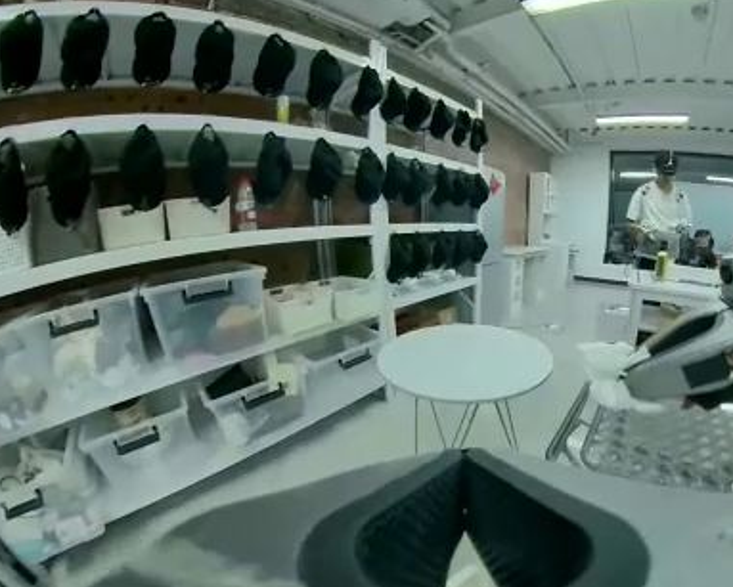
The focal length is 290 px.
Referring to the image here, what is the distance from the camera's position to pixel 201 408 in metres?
1.447

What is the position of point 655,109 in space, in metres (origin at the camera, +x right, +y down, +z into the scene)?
(3.694, -2.706, 2.293)

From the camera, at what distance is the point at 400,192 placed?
4.906 feet

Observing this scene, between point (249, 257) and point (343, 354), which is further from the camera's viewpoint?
point (249, 257)

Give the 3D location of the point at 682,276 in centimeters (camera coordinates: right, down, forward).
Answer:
(146.1, -10.9, 84.1)

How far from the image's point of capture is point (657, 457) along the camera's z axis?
0.934ft

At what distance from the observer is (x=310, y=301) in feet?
4.182

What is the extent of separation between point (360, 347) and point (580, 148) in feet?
17.075

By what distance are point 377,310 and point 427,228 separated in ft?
1.955

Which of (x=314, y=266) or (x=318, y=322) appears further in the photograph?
(x=314, y=266)

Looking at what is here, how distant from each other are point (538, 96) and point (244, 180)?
12.507ft

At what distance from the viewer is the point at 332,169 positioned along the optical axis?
1192 millimetres

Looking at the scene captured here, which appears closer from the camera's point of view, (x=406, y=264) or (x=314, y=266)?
(x=406, y=264)

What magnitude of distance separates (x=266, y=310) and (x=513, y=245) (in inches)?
144.52

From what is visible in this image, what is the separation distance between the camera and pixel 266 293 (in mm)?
1469

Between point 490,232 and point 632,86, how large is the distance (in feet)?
8.905

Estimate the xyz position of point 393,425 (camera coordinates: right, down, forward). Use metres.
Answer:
(0.119, 0.712, 1.482)

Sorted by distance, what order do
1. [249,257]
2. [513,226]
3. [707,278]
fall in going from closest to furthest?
[707,278] < [249,257] < [513,226]

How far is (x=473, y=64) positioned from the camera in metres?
2.055

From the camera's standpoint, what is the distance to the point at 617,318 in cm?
246.8

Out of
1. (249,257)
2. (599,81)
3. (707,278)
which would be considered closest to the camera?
(707,278)

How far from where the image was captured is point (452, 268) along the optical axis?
2.147 meters

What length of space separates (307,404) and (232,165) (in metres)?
1.300
